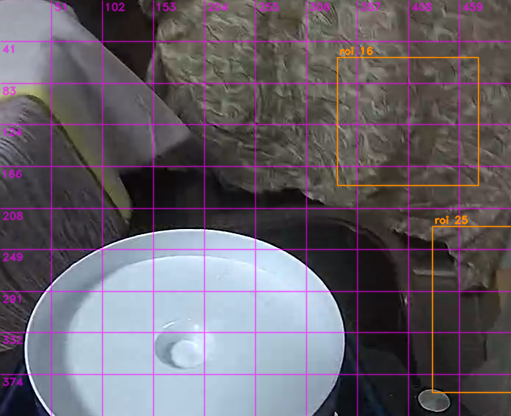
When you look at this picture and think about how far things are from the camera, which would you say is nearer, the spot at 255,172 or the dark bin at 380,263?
the dark bin at 380,263

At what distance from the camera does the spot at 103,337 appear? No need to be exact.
87 millimetres

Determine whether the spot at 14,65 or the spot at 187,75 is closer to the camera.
the spot at 14,65

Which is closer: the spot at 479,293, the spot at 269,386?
the spot at 269,386

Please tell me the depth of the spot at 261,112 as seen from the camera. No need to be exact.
618 millimetres

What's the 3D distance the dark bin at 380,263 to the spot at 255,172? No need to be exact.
395 millimetres

